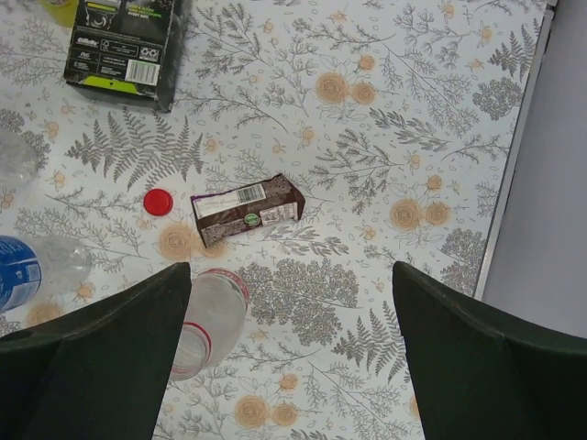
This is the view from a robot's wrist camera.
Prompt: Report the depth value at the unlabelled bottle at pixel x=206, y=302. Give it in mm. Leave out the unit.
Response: 239

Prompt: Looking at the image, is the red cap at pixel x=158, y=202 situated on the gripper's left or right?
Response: left

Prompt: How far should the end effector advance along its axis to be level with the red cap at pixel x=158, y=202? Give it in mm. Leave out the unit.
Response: 203

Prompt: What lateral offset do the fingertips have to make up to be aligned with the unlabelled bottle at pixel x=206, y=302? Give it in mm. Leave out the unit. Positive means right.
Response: -56

